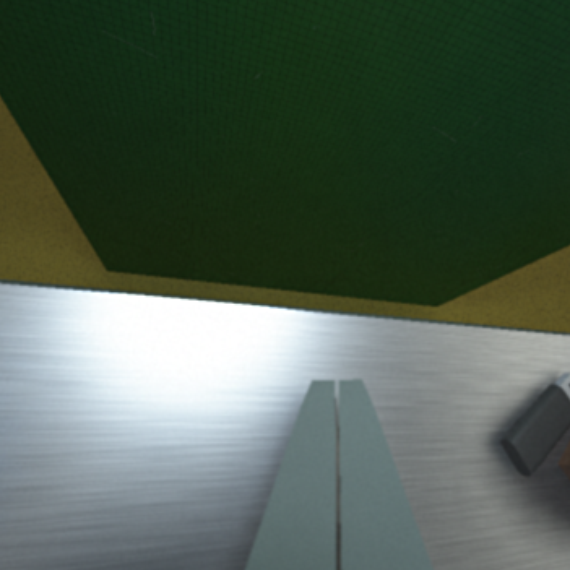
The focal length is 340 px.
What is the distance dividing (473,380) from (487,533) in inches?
1.90

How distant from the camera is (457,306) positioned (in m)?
1.108

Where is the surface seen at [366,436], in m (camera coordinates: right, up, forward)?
(0.022, -0.037, 0.093)

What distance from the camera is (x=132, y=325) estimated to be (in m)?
0.124

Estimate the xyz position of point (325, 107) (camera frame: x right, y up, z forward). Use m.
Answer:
(0.048, 0.210, 0.365)

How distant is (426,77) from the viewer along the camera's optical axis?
308 millimetres

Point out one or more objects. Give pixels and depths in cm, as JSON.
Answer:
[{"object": "USB stick", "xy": [544, 424], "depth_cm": 13.5}]

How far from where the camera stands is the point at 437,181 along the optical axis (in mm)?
472

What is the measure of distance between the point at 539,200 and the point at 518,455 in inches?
21.16

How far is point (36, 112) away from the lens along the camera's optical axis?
0.427 meters

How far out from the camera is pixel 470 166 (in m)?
0.433

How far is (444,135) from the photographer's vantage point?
0.383m

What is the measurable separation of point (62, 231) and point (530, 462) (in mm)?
1053

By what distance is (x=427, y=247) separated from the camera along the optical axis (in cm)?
68.8
